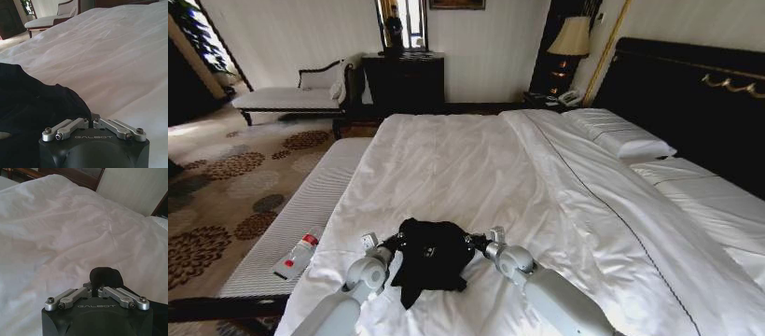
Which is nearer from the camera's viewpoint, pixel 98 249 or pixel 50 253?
pixel 50 253

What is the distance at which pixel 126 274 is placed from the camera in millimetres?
405

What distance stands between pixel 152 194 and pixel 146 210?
1.249 feet

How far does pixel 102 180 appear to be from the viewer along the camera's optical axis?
3.079 m

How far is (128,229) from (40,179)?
630 millimetres

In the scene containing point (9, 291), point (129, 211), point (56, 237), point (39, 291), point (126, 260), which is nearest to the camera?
point (9, 291)

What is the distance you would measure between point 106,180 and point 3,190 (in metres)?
3.006

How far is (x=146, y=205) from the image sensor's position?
3.347m

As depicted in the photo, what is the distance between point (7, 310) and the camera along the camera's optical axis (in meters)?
0.206

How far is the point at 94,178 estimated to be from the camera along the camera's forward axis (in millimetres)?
2637

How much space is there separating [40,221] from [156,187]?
11.524ft

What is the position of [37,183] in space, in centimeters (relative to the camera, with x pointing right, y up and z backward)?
(-25.8, 38.0, -76.4)

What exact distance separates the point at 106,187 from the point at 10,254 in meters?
3.307

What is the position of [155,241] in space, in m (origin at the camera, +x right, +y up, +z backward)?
(0.405, 0.057, -0.780)

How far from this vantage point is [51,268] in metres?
0.310

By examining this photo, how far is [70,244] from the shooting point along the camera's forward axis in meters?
0.432

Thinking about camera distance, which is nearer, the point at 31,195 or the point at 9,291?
the point at 9,291

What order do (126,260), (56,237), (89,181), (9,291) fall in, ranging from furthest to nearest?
(89,181), (126,260), (56,237), (9,291)

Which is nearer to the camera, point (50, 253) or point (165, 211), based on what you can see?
point (50, 253)

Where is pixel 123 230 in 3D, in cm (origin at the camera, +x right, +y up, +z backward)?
(21.0, 11.6, -73.4)

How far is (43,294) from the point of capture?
0.248 meters

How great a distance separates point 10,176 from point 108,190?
2.002 m

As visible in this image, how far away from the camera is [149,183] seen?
3.092 meters
